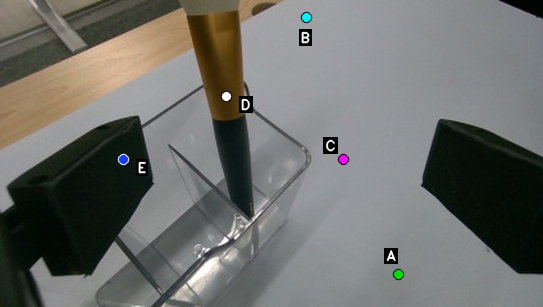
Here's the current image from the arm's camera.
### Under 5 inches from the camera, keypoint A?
No

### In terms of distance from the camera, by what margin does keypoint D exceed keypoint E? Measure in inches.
About 2.1 inches

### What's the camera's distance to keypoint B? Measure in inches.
About 13.6 inches

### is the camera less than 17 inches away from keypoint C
Yes

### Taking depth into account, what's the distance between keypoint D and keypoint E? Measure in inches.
About 2.4 inches

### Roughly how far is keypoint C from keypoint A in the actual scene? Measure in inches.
About 3.8 inches

